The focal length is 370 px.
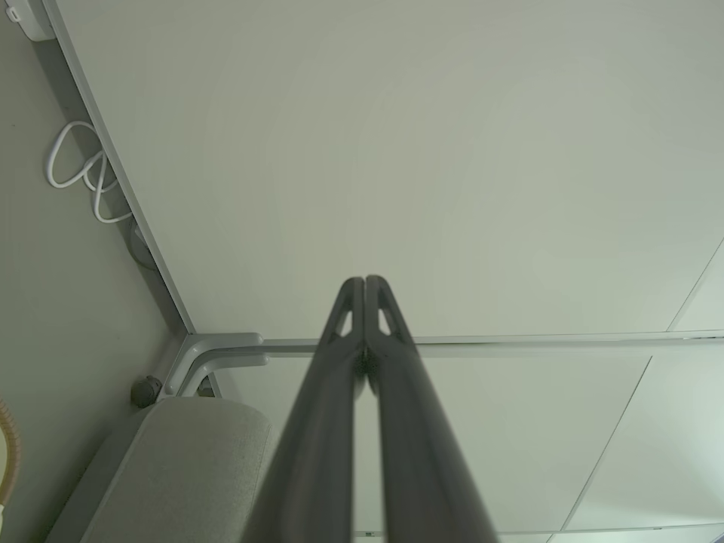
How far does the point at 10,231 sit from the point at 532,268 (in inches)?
36.23

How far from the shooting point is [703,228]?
27.36 inches

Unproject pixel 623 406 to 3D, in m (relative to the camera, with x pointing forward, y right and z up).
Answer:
(1.011, 0.743, -0.386)

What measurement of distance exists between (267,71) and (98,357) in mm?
609

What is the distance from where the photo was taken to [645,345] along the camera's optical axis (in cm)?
86.2

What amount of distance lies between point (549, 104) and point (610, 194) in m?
0.225

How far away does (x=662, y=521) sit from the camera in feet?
4.676

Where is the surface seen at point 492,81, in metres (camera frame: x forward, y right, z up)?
(0.565, 0.208, 0.303)

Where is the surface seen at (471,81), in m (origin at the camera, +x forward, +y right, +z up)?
(0.568, 0.176, 0.302)

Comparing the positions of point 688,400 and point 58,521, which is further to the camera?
point 688,400

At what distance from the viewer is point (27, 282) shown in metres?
0.573

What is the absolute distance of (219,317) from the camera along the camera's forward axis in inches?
35.55

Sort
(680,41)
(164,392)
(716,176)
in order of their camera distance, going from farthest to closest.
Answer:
(164,392) → (716,176) → (680,41)

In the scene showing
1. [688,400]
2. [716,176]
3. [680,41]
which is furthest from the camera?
[688,400]

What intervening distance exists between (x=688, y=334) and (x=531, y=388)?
406 mm

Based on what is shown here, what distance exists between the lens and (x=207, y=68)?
0.571m

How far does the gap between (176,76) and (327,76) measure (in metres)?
0.240

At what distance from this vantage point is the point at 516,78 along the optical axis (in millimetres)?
562

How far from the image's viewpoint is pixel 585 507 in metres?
1.362

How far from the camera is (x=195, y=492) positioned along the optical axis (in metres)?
0.563

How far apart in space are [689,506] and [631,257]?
1315mm

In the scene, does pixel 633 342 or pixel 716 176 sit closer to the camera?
pixel 716 176

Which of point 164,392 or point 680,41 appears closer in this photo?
point 680,41
